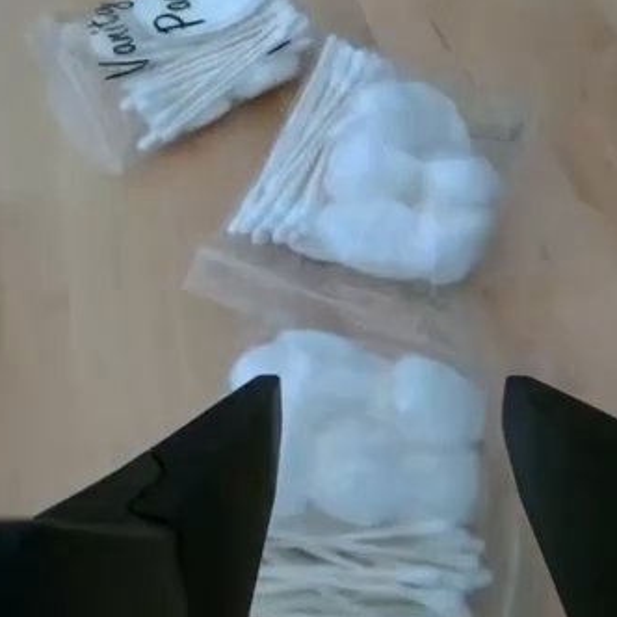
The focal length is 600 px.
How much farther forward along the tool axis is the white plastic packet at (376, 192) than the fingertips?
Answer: 96 mm
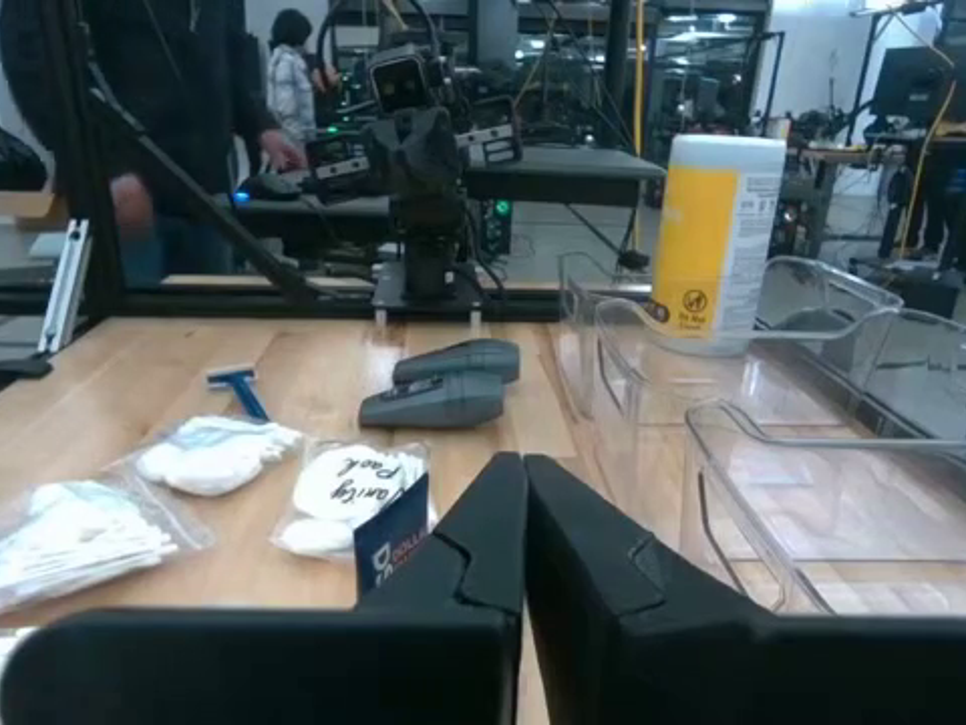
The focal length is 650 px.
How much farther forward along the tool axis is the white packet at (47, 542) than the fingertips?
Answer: 176 mm
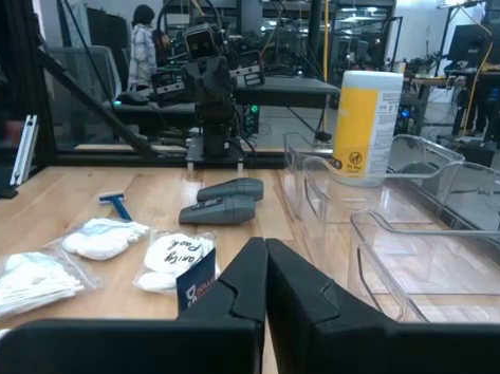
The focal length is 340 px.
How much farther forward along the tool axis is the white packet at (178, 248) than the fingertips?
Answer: 247 mm
